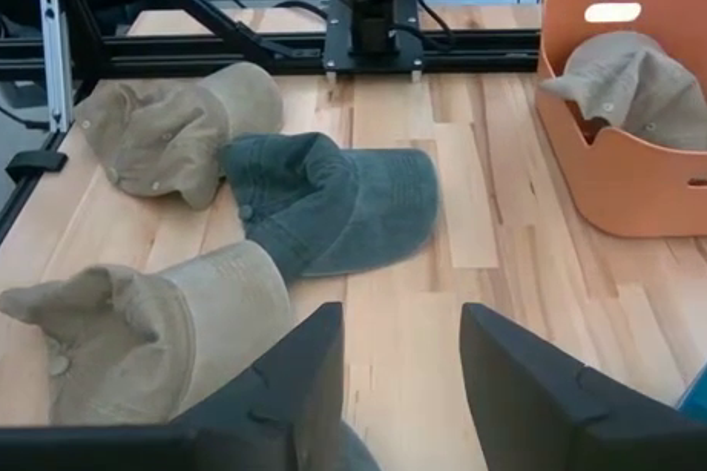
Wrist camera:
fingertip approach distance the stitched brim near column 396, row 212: 12.8 inches
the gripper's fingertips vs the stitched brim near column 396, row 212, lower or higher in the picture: lower
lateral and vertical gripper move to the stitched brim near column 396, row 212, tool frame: 0.8 inches to the right; 3.0 inches down
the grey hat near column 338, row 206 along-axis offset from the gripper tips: 12.1 inches
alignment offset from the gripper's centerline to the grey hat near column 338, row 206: 1.2 inches to the left; 2.6 inches down
